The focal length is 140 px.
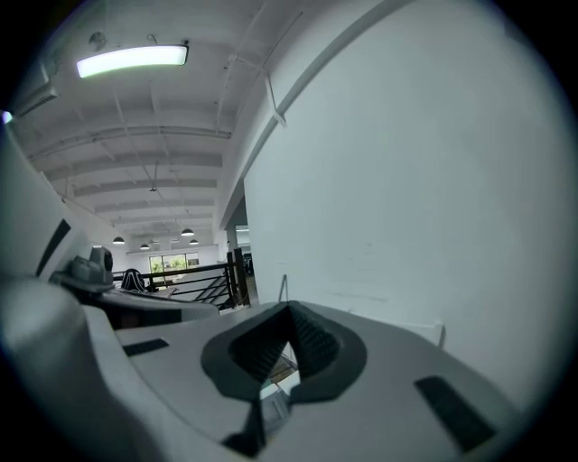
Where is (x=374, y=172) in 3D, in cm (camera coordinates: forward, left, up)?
(40.4, -28.6, 20.6)

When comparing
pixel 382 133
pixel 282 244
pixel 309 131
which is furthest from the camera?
pixel 282 244

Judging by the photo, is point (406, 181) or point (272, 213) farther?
point (272, 213)

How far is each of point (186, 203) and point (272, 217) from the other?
17.092 feet

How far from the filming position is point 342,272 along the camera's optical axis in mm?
543

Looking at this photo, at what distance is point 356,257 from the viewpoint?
0.488 meters

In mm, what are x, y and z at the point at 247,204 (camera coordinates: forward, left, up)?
(1551, 505, 335)

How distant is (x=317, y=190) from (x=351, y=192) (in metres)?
0.189

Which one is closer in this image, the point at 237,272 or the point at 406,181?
the point at 406,181

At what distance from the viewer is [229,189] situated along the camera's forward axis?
215.0 centimetres

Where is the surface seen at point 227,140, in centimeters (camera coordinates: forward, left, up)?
(254.4, 141.8, 206.5)

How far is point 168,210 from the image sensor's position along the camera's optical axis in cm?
450.1

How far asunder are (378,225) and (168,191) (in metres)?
5.700

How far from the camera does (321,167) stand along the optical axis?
1.962 feet

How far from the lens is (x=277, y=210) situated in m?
0.967

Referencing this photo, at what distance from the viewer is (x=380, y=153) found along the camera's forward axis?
374 mm

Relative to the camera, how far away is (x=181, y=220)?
4819mm

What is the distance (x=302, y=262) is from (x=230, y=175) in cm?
207.1

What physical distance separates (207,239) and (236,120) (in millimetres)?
4945

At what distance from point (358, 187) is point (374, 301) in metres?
0.426

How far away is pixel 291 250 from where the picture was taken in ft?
2.810

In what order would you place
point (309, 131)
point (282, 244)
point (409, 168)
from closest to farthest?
1. point (409, 168)
2. point (309, 131)
3. point (282, 244)

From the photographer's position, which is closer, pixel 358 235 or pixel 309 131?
pixel 358 235
